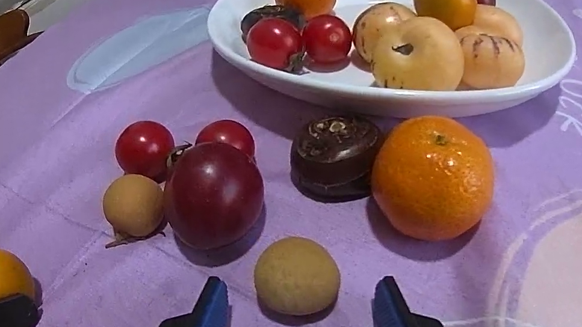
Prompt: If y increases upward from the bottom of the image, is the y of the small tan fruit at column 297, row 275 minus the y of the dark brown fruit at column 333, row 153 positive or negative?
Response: Negative.

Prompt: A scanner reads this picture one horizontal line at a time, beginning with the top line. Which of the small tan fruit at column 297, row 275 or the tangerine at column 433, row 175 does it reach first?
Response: The tangerine.

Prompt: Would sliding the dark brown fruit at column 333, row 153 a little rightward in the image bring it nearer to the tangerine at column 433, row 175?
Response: Yes.

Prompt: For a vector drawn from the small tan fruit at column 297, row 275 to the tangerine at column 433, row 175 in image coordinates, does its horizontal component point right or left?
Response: Right.

